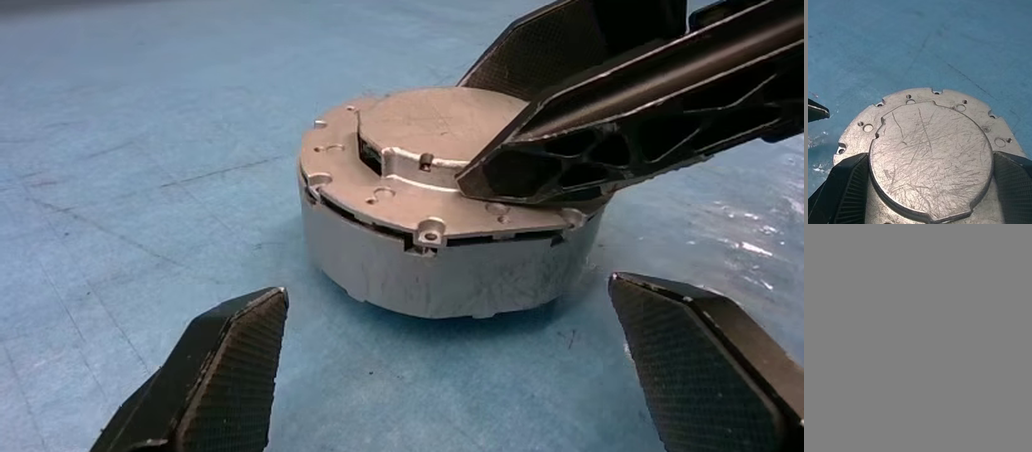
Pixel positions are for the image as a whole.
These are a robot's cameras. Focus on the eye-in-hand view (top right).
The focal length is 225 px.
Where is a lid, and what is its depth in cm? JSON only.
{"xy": [930, 161], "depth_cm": 9.9}
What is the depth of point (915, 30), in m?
0.254
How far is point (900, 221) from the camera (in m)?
0.090
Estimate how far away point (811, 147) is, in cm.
17.0
